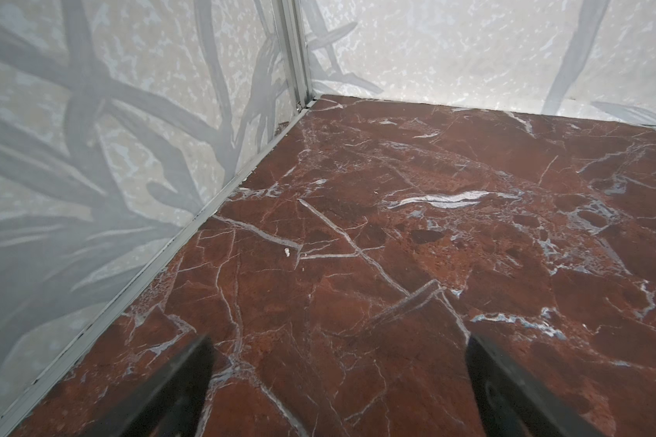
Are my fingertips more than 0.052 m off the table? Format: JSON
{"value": true}
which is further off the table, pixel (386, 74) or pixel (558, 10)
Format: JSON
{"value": "pixel (558, 10)"}
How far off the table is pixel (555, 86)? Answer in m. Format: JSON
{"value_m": 0.019}
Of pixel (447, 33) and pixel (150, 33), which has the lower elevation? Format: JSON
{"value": "pixel (447, 33)"}
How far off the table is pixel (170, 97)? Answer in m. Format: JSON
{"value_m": 0.077}
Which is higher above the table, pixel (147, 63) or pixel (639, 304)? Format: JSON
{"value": "pixel (147, 63)"}
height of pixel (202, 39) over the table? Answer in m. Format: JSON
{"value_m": 0.111}
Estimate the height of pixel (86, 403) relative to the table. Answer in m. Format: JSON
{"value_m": 0.000}
